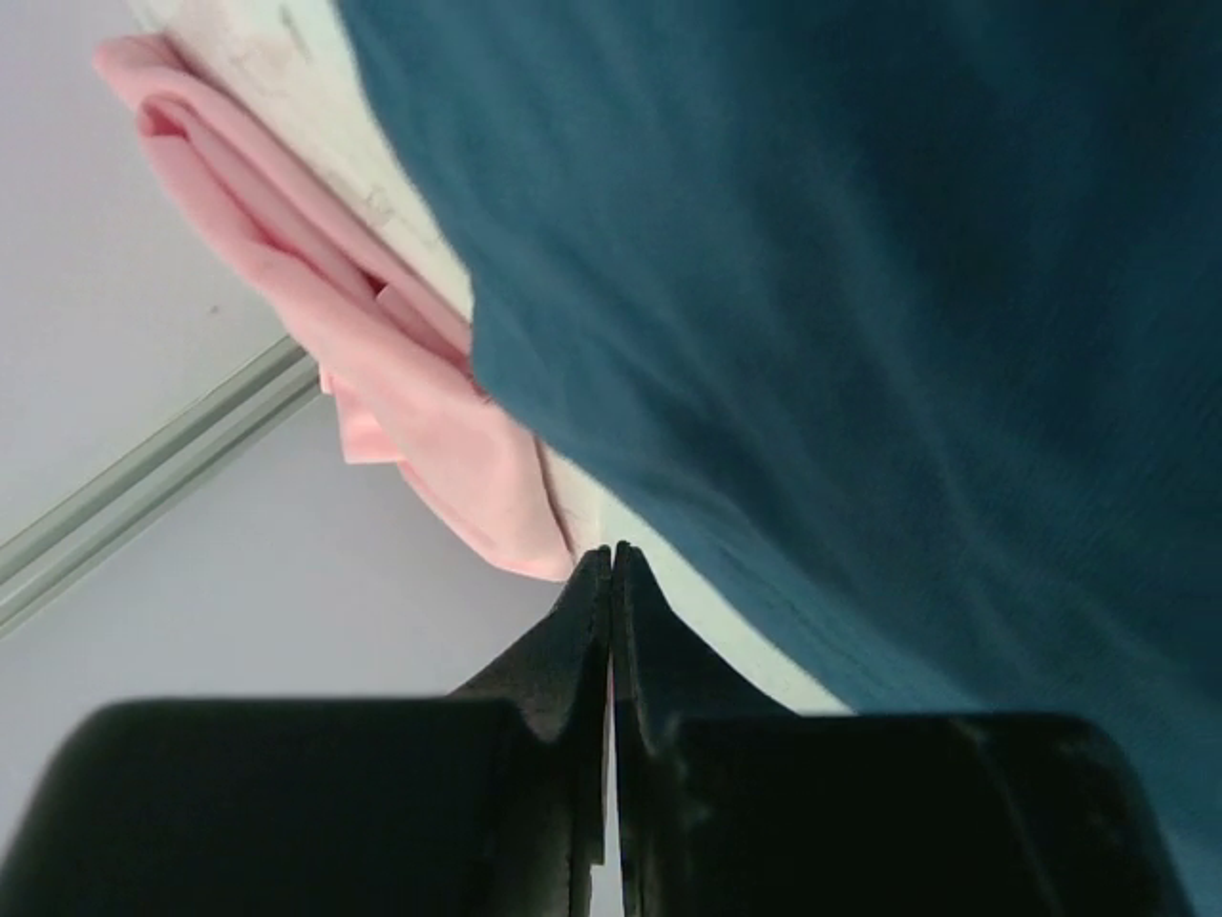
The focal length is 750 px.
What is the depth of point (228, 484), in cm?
46.6
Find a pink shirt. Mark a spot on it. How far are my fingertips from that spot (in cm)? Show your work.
Where the fingertips would meet: at (613, 555), depth: about 14.9 cm
Pink shirt: at (388, 344), depth: about 21.5 cm
Forward = object depth - fingertip depth = 21.5 - 14.9 = 6.6 cm
Right of the fingertips: about -6.5 cm
Down from the fingertips: about -5.2 cm
Straight-line distance = sqrt(forward^2 + right^2 + down^2) = sqrt(6.6^2 + (-6.5)^2 + (-5.2)^2) = 10.6 cm
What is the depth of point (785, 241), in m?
0.070
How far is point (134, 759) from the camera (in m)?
0.032
